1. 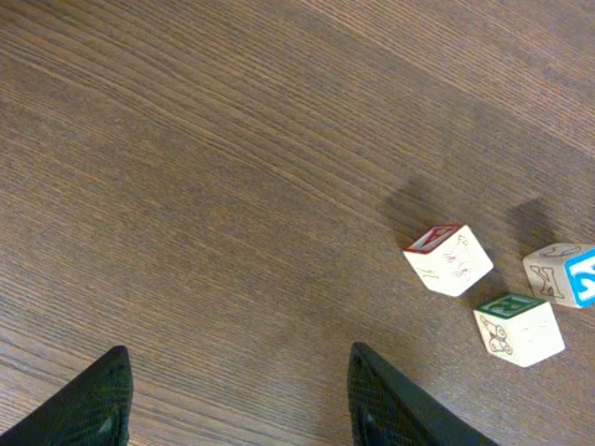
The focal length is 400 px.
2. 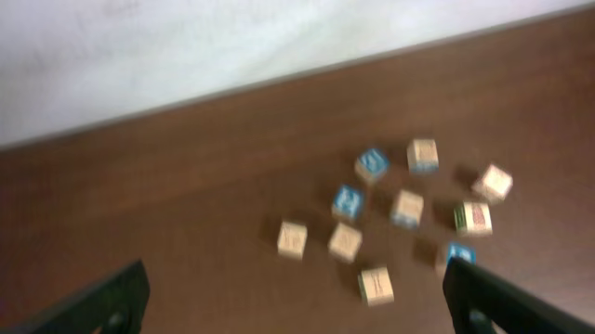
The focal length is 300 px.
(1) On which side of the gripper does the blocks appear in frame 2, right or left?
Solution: right
